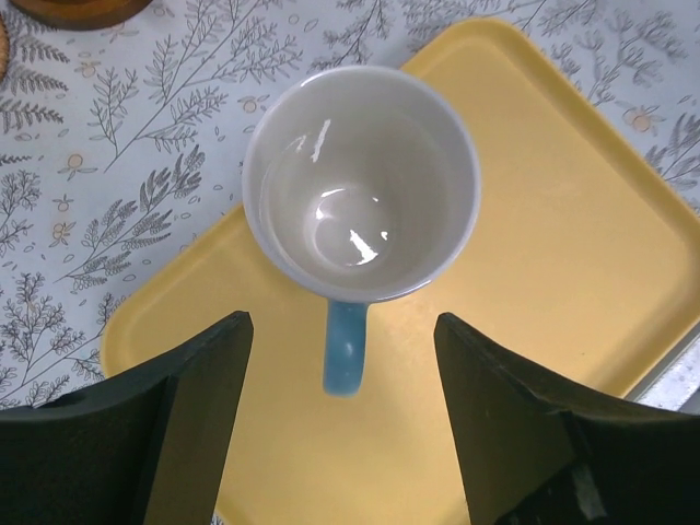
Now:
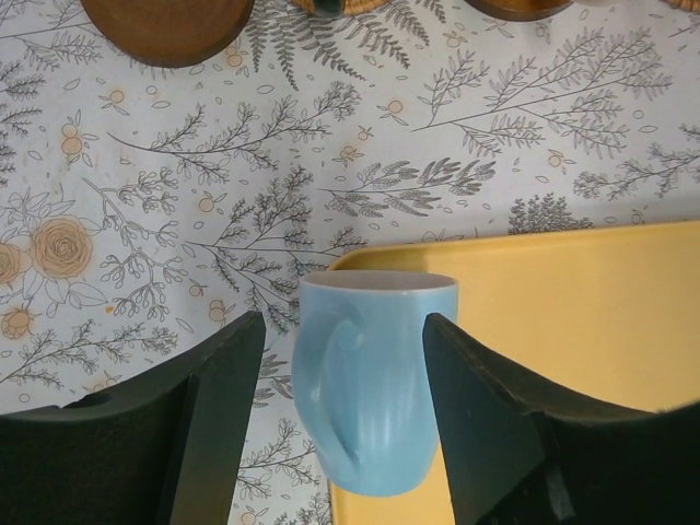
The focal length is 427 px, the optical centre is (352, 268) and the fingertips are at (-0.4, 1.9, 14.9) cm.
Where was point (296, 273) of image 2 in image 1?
[87, 372]
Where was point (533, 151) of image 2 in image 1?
[224, 112]
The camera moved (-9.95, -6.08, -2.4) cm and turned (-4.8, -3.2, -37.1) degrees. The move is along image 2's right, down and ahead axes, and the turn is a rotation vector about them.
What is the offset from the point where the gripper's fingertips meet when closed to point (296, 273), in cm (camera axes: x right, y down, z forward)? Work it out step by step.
Match in image 1: (87, 372)
Lens distortion: small
Corrected for the turn = (87, 372) rotated by (4.8, 3.2, 37.1) degrees = (120, 168)
Shift in x = 120 - 296 = -176 px
Pixels from centre = 120 - 352 = -232 px
Depth = (focal length * move right - pixels from centre * move ahead) / shift = (427 * (-9.95) - (-232) * (-2.4)) / (-176) = (-4248.65 - 556.8) / (-176) = -4805.45 / (-176) = 27.3 cm
Right of the camera = (x - centre x) * depth / focal length = (296 - 352) * 27.3 / 427 = -3.6 cm
Down from the camera = (y - centre y) * depth / focal length = (273 - 268) * 27.3 / 427 = 0.3 cm
From the fingertips = (right, down, depth) - fingertips = (-3.6, 0.3, 27.3) - (-0.4, 1.9, 14.9) = (-3.2, -1.6, 12.4) cm
Between the fingers? no
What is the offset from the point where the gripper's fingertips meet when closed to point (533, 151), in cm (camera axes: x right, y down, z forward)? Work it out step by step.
Match in image 1: (224, 112)
Lens distortion: small
Corrected for the turn = (224, 112) rotated by (4.8, 3.2, 37.1) degrees = (378, 33)
Shift in x = 378 - 533 = -155 px
Pixels from centre = 378 - 352 = 26 px
Depth = (focal length * move right - pixels from centre * move ahead) / shift = (427 * (-9.95) - 26 * (-2.4)) / (-155) = (-4248.65 - (-62.4)) / (-155) = -4186.25 / (-155) = 27.0 cm
Right of the camera: about 11.6 cm
Down from the camera: about -7.5 cm
From the fingertips = (right, down, depth) - fingertips = (11.6, -7.5, 27.0) - (-0.4, 1.9, 14.9) = (12.0, -9.4, 12.1) cm
Between the fingers? no
